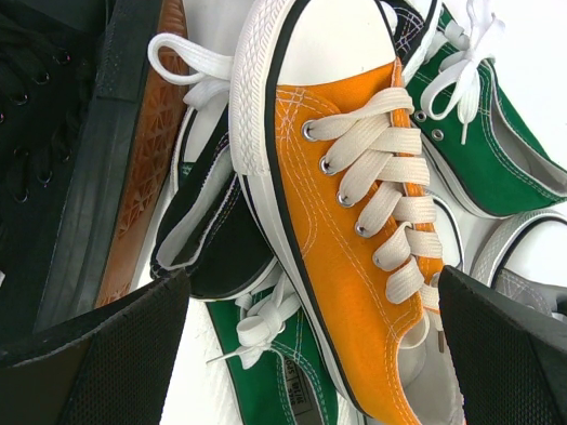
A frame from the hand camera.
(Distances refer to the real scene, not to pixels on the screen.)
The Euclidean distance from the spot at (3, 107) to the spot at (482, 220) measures 0.329 m.
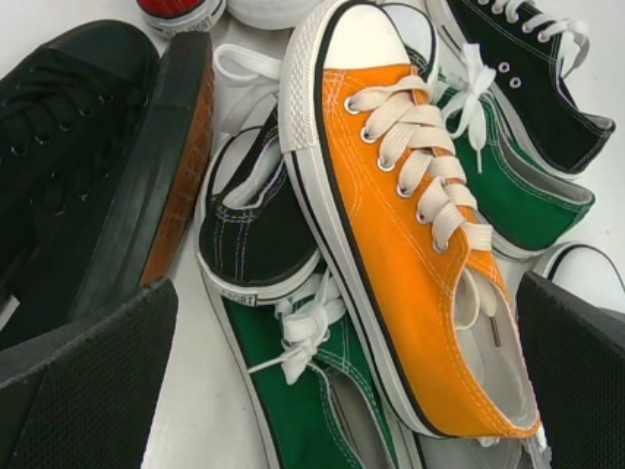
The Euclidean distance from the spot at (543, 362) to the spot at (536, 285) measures 0.018 m.
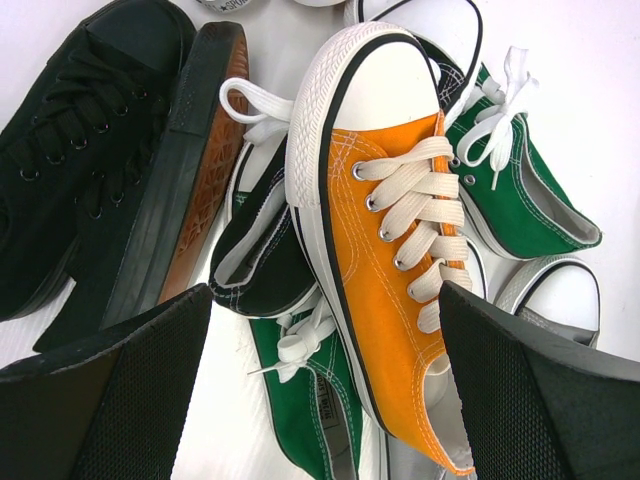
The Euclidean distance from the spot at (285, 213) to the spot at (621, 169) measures 0.341 m.
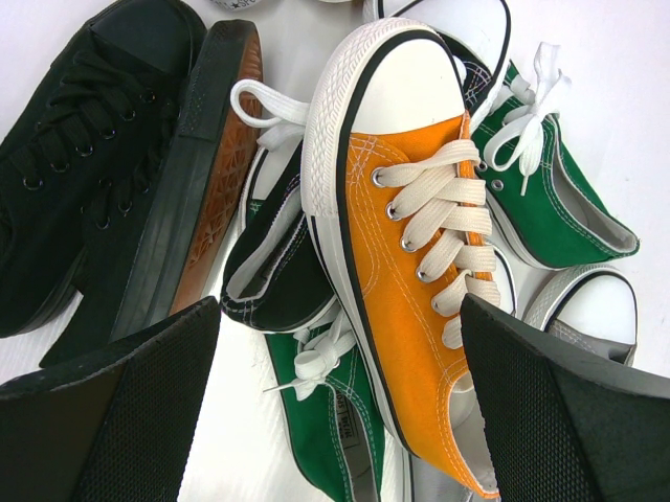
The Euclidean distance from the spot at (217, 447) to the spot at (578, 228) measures 0.296 m.
